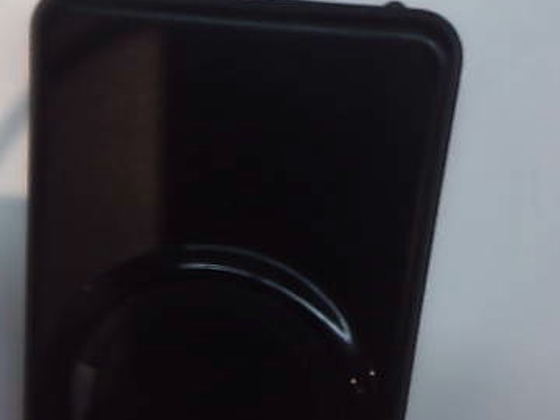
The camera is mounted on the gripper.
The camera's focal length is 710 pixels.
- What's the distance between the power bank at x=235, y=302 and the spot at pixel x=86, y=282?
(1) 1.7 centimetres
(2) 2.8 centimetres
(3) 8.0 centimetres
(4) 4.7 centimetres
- (2)
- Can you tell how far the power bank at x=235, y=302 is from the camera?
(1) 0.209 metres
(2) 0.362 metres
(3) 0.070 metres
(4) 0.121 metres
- (4)
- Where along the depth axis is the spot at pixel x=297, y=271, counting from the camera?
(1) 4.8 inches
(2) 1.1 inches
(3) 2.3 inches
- (1)
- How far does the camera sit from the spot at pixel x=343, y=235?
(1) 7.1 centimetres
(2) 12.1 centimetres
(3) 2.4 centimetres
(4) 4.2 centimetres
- (2)
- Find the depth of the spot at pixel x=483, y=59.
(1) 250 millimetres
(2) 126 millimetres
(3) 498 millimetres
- (2)
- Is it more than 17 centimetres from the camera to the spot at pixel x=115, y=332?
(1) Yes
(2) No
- (2)
